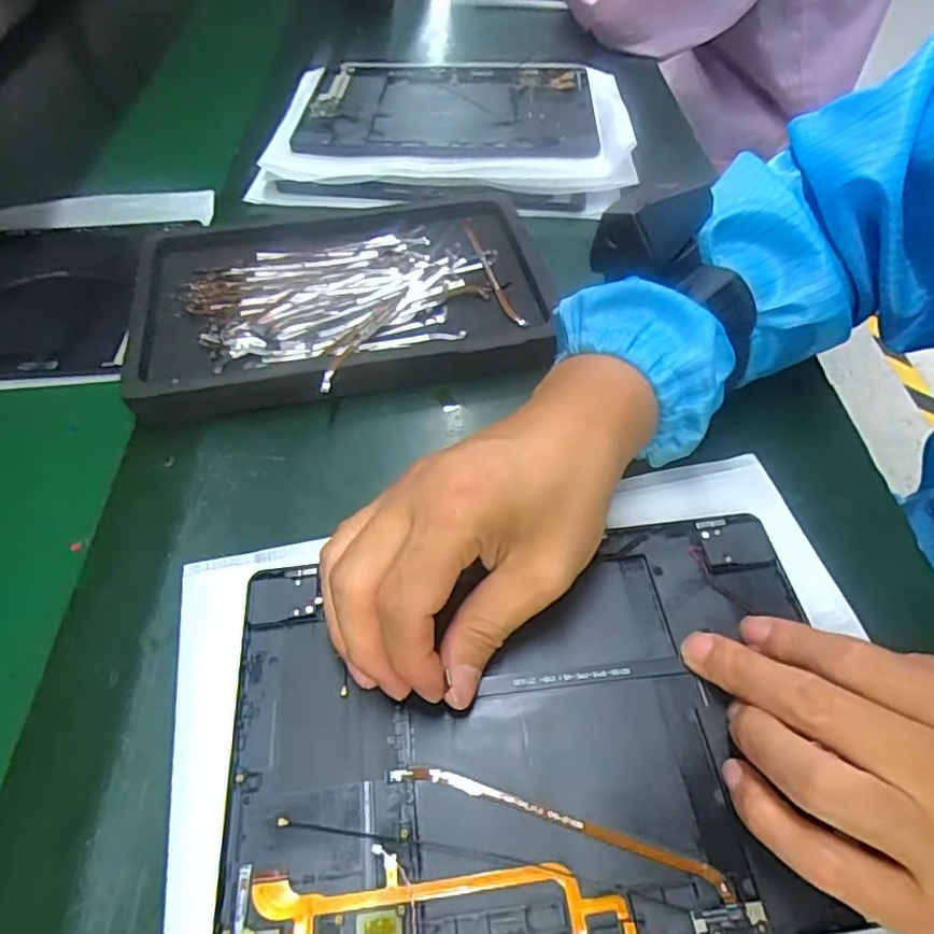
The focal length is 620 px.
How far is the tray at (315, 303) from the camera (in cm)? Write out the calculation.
Edges: (126, 344), (551, 283)
Physical span ≈ 26.7 cm
Apparent span = sqrt((551 - 126)^2 + (344 - 283)^2) = 429 px
Distance = focal length * physical span / apparent span = 620 * 26.7 / 429 = 38.6 cm
